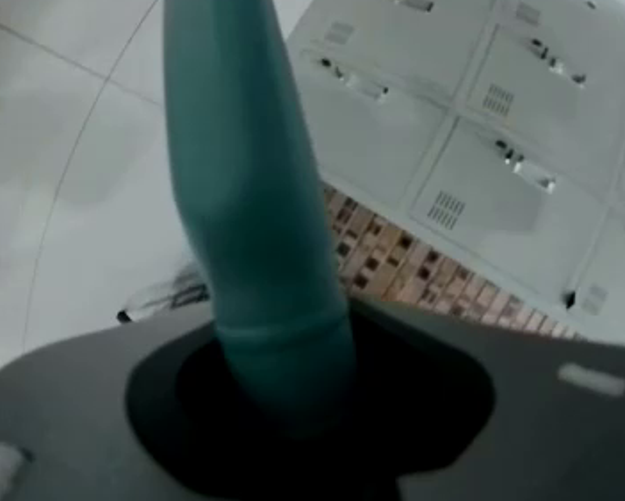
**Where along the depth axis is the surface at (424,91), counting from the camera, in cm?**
48.9 cm

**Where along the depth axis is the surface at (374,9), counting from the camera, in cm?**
47.9 cm

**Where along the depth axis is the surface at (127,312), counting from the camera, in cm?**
73.5 cm

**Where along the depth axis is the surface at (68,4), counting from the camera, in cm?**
16.9 cm

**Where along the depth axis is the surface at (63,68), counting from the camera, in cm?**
22.4 cm

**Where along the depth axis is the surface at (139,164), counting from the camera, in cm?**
45.6 cm

